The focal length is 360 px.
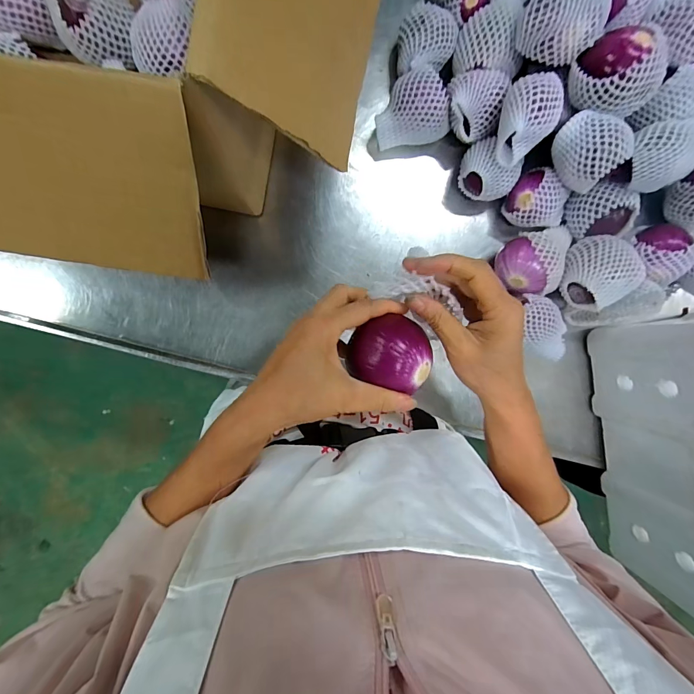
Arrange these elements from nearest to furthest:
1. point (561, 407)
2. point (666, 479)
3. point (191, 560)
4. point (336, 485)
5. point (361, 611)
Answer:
point (361, 611) → point (191, 560) → point (336, 485) → point (666, 479) → point (561, 407)

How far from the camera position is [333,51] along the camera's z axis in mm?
303

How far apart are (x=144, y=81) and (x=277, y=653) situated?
31.4 cm

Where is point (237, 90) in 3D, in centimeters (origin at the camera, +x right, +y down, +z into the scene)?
(-7.5, -17.6, 24.7)

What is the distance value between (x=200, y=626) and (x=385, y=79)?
0.612m

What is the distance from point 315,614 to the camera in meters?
0.164

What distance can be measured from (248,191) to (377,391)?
312mm

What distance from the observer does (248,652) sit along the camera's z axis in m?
0.154

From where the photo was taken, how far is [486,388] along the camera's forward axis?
0.914 ft

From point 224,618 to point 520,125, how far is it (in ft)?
1.668

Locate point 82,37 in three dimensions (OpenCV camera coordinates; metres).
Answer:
(-0.287, -0.337, 0.391)

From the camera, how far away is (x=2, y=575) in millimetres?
1386

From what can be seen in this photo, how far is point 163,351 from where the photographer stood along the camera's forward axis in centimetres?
50.0

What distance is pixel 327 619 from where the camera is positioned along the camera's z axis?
0.163 m

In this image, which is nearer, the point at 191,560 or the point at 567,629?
the point at 567,629

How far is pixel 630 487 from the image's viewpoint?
0.487 meters

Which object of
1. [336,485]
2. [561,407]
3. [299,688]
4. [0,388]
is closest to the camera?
[299,688]

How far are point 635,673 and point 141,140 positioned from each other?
0.402 metres

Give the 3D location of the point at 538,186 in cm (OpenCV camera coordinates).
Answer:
(24.2, -20.3, 45.4)

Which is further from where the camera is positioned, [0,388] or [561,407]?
[0,388]

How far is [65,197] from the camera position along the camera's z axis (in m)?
0.283

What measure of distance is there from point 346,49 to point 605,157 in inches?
12.29
